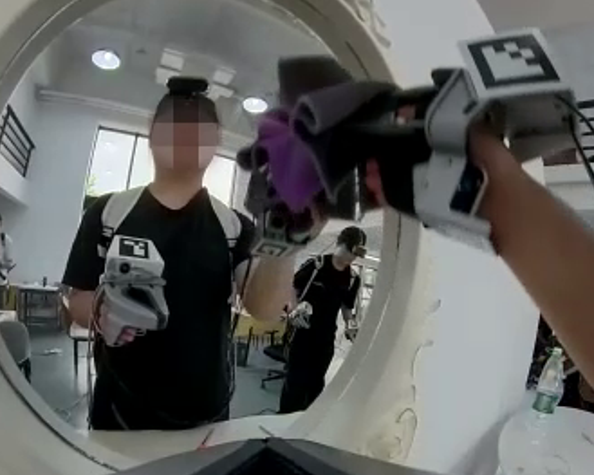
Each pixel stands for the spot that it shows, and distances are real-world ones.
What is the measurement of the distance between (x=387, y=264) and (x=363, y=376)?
0.152 metres

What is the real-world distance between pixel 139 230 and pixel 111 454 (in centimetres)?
50.7

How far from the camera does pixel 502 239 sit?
18.6 centimetres

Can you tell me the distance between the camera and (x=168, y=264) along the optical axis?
0.575m

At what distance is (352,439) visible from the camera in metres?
0.277

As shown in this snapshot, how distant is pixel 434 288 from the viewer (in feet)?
1.182

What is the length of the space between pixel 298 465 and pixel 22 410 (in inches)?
8.38

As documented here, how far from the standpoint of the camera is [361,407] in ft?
0.946

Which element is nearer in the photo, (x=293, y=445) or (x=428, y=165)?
(x=293, y=445)

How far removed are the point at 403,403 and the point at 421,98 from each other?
366 millimetres

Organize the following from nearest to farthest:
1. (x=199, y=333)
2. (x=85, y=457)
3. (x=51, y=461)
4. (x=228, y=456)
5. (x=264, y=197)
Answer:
(x=228, y=456), (x=51, y=461), (x=85, y=457), (x=264, y=197), (x=199, y=333)

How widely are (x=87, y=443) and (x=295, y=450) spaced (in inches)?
8.56

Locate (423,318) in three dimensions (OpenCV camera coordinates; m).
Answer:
(0.173, 0.102, 0.344)

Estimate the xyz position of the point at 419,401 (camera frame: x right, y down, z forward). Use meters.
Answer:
(0.197, 0.239, 0.352)

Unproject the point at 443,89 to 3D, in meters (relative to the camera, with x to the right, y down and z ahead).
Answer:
(0.099, -0.104, 0.177)

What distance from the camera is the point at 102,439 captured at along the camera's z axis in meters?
0.390

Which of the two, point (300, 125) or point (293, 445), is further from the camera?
point (300, 125)

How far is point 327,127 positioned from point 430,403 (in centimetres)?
42.5

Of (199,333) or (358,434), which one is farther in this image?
(199,333)

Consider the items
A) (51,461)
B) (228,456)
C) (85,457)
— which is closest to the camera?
(228,456)

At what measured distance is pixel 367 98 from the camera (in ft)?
0.742

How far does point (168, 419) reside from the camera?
1.692 feet

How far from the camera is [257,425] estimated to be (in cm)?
62.5
